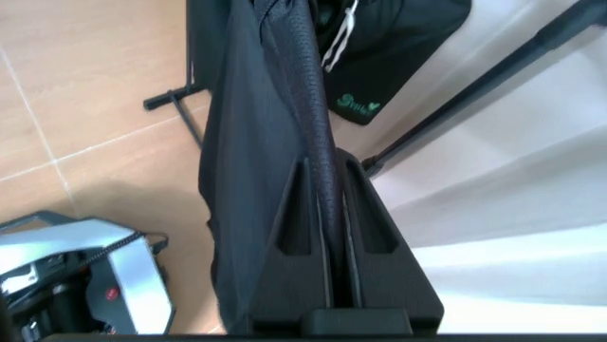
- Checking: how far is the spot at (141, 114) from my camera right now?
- Roughly 121.3 cm from the viewpoint.
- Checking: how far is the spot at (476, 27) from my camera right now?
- Roughly 48.8 cm from the viewpoint.
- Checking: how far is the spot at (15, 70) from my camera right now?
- Roughly 108.9 cm from the viewpoint.
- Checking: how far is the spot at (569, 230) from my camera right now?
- Roughly 51.2 cm from the viewpoint.
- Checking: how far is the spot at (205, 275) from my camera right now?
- Roughly 112.0 cm from the viewpoint.
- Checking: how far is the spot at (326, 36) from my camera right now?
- Roughly 46.3 cm from the viewpoint.
